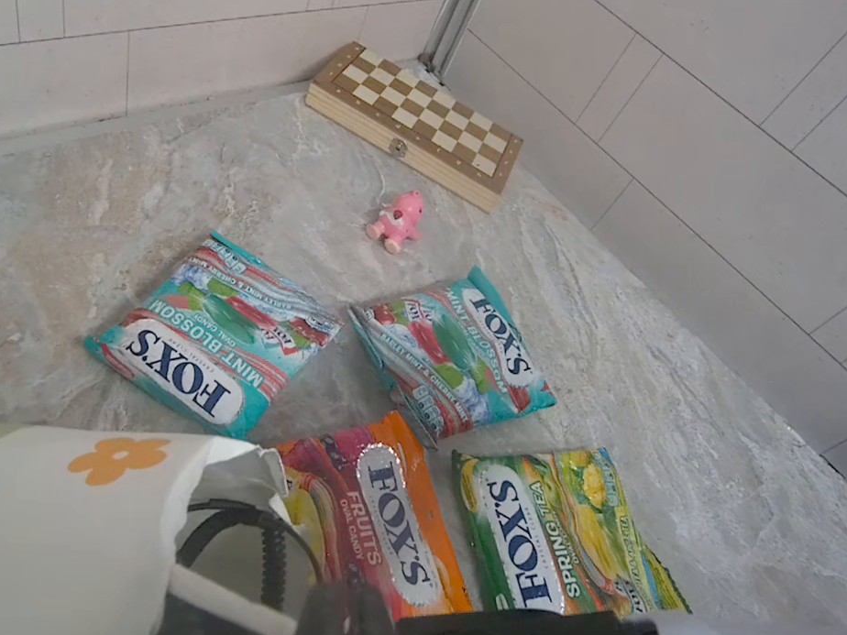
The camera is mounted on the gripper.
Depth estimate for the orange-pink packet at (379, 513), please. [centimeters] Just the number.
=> 43.5
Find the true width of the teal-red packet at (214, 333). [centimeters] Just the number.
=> 11.9
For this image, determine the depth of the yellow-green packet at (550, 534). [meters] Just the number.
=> 0.446
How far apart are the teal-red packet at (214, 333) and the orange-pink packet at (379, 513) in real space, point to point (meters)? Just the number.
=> 0.171
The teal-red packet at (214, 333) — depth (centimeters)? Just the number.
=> 45.8
